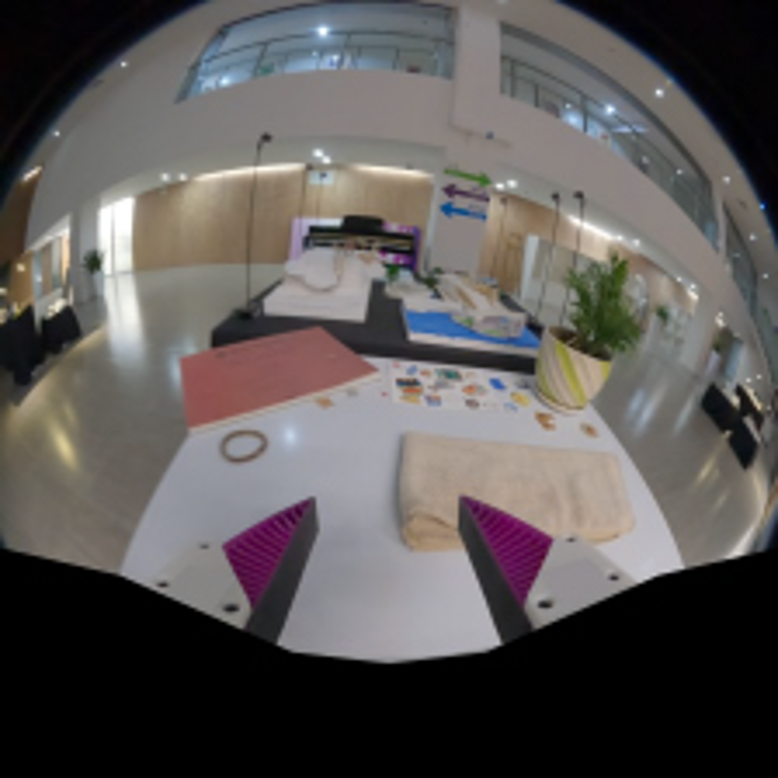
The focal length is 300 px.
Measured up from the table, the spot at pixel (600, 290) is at 0.277 m.
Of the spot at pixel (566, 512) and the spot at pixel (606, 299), the spot at pixel (606, 299) is higher.
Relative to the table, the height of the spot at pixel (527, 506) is 0.021 m.
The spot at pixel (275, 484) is 0.000 m above the table.
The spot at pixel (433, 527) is 0.021 m above the table.
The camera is 0.309 m above the table.
